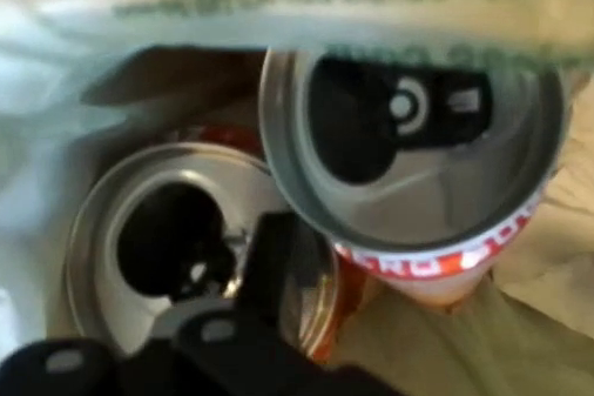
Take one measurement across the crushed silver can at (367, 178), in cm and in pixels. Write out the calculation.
Physical span ≈ 4.4 cm
Edge pixels: (273, 171), (542, 192)
Span in pixels = √((542 − 273)² + (192 − 171)²) = 270 px
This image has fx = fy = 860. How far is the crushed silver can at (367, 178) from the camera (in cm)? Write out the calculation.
Distance from the camera = focal length × physical span ÷ span in pixels = 860 × 4.4 ÷ 270 = 14.0 cm
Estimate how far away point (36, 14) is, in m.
0.100
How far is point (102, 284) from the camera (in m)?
0.174
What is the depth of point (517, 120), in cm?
13.8
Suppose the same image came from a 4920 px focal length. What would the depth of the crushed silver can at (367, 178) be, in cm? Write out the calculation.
Distance from the camera = focal length × physical span ÷ span in pixels = 4920 × 4.4 ÷ 270 = 80.2 cm
